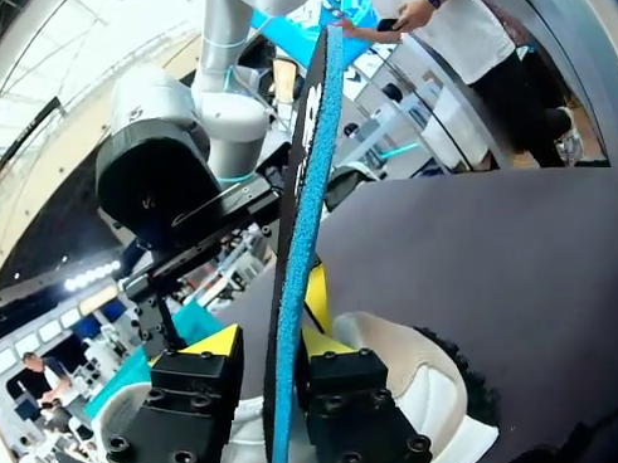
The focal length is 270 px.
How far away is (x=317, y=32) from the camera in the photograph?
1.086 m

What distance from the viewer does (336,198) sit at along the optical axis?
5.236 feet

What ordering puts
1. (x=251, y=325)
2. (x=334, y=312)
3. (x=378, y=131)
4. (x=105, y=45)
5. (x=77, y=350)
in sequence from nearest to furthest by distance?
(x=334, y=312)
(x=251, y=325)
(x=378, y=131)
(x=105, y=45)
(x=77, y=350)

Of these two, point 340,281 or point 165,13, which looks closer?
point 340,281

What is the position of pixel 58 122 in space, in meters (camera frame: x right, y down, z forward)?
(-5.205, -2.350, 3.385)

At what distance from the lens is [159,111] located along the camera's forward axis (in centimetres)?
18.8

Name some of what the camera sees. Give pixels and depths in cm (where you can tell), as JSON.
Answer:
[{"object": "insole", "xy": [302, 206]}, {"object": "shoe", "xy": [410, 383], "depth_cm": 8.9}]

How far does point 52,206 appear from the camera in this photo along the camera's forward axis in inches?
155.82

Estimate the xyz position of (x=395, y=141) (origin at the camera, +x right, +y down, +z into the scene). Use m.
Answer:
(1.531, -1.516, 4.238)

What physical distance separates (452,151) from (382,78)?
213.5 centimetres

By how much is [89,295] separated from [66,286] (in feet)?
2.308

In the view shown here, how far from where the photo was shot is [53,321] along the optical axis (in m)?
3.793

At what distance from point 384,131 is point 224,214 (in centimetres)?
213.2

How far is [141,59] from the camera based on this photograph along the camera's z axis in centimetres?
389.0

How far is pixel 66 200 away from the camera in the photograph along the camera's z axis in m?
4.154

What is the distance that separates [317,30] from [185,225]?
4.528 feet

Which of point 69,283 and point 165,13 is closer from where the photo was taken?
point 165,13

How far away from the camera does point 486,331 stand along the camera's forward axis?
6.58 inches
